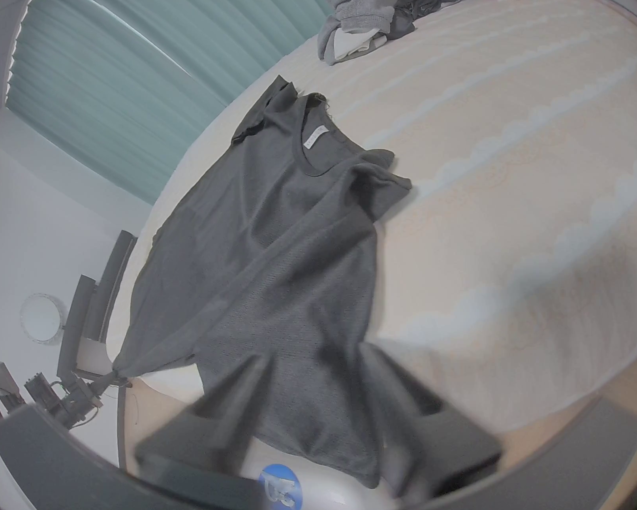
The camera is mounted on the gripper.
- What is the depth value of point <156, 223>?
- 0.676 m
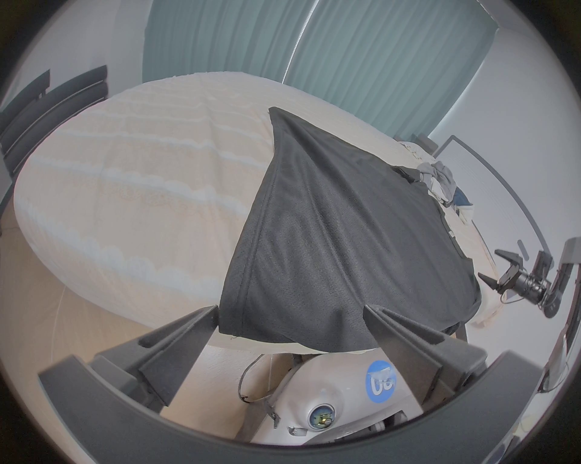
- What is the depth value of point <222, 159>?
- 0.163 m
